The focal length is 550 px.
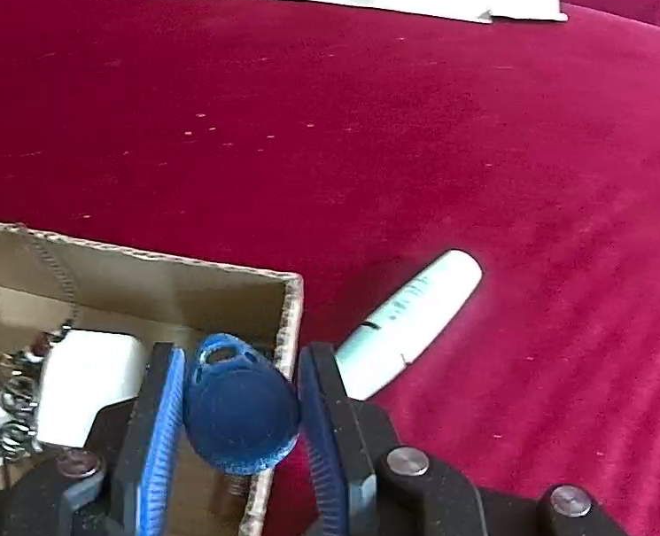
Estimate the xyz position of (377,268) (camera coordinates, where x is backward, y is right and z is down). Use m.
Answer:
(-0.269, 0.024, 0.000)

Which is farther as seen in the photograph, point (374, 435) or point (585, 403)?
point (585, 403)

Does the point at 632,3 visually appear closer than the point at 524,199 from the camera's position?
No

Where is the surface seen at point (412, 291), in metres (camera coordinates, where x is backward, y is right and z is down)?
(-0.243, 0.037, 0.011)

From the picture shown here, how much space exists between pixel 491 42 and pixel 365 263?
0.197 m

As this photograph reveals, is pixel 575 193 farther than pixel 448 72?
No

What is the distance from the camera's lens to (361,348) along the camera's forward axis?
231mm

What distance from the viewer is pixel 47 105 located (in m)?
0.305

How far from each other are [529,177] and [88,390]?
253 mm

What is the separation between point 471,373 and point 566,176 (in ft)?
0.441

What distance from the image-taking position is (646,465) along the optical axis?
22.9 cm

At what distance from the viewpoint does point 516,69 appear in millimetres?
337

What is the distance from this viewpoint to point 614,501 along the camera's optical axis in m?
0.221

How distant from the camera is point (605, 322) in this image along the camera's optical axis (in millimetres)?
261

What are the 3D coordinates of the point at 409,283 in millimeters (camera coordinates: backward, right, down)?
(-248, 36, 8)

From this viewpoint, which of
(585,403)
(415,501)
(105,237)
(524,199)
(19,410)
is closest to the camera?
(415,501)

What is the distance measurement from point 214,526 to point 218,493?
0.015 metres

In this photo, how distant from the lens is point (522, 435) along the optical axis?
9.27 inches

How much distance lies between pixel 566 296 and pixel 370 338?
0.370ft

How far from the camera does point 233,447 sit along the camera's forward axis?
0.363ft

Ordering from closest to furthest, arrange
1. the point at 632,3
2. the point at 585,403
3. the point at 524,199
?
1. the point at 585,403
2. the point at 524,199
3. the point at 632,3

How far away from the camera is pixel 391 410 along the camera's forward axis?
0.238 meters

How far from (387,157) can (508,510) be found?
24.3 cm
